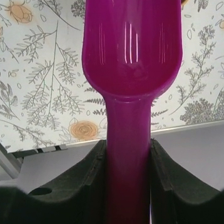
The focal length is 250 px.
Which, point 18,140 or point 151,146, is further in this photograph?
point 18,140

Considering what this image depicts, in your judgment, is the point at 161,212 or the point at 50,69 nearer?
the point at 161,212

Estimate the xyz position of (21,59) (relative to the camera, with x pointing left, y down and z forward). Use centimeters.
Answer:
(9.6, -5.6, 26.9)

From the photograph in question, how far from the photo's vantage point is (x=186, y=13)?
0.237 metres

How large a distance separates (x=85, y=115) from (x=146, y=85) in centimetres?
21.2

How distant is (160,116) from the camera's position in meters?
0.338

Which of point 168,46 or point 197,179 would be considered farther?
point 168,46

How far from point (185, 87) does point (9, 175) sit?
1.052 ft

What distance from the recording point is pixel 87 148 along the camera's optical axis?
0.410 m

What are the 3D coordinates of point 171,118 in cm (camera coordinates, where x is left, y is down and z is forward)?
(-8.5, 0.9, 34.3)

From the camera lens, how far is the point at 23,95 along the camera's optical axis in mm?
305

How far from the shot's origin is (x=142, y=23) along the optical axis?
0.459 feet

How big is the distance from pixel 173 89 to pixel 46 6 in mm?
171

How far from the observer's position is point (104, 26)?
14.2 centimetres

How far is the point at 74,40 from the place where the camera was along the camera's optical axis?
25.5cm

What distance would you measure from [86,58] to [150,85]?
4.0 cm

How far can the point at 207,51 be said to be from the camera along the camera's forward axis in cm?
26.8
